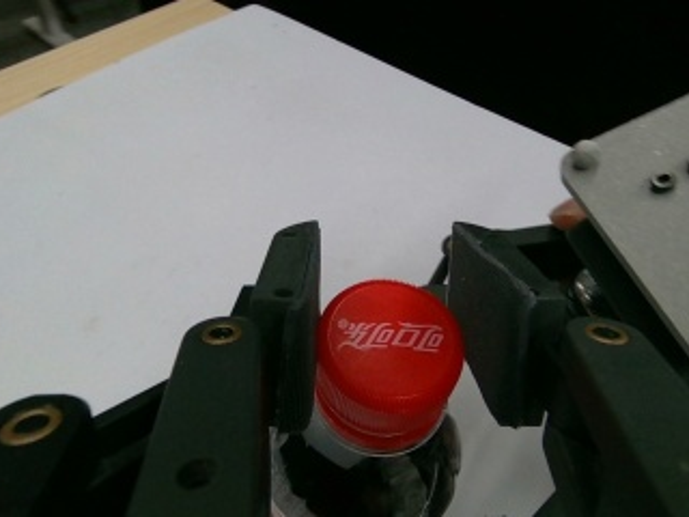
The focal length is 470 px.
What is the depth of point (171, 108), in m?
0.414
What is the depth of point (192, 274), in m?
0.314
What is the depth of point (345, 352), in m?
0.102
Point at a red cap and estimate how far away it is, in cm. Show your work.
Location: (388, 360)
Edges: (385, 454), (393, 281)
Size in the image = sqrt((393 - 385)^2 + (454 - 281)^2) = 173 px
Real size ≈ 4.3 cm
Depth = focal length * real size / size in the image = 470 * 4.3 / 173 = 11.7 cm
